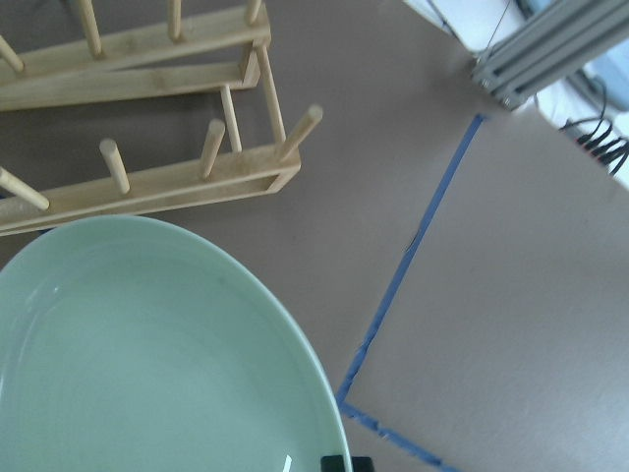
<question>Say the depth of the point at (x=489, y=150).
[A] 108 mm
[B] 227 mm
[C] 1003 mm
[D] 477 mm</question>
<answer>[D]</answer>
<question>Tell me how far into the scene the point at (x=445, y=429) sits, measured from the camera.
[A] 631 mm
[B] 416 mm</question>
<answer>[B]</answer>
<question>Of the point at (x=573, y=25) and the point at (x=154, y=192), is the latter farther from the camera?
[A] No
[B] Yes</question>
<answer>[A]</answer>
